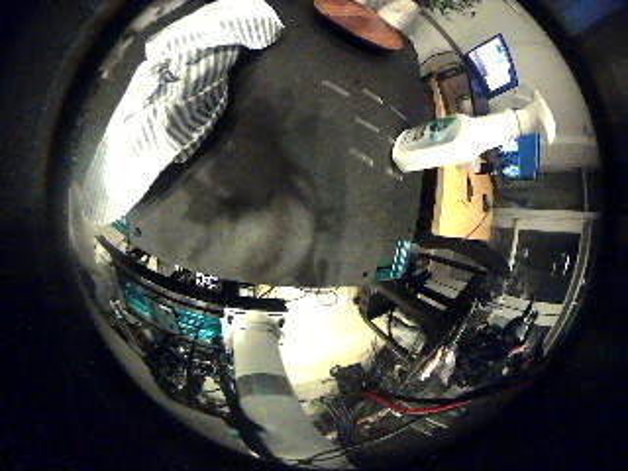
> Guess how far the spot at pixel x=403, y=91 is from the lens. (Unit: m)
It's 0.295 m away.
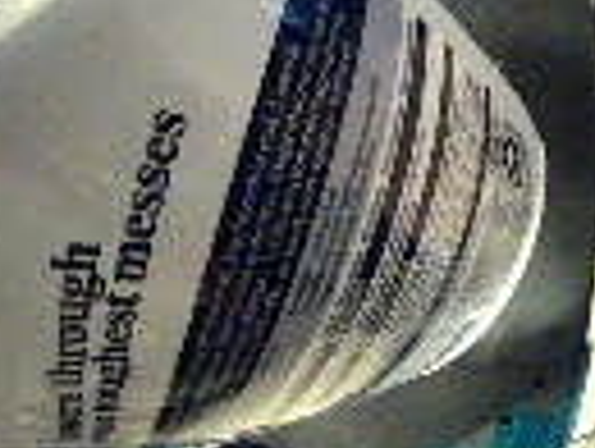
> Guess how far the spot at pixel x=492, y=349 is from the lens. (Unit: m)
It's 0.217 m away.
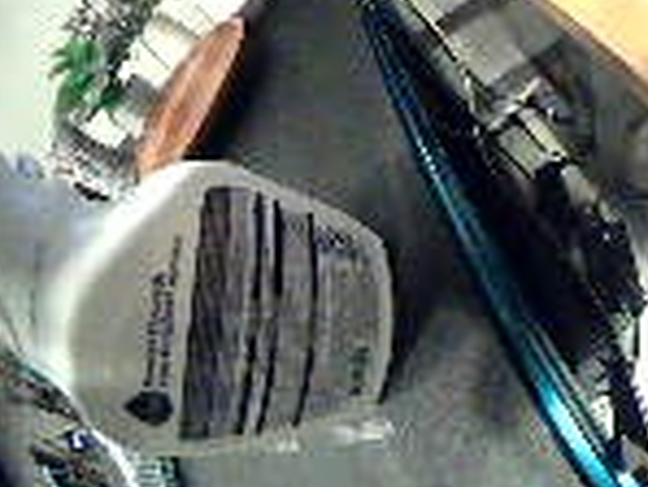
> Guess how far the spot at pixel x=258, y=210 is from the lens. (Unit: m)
It's 0.136 m away.
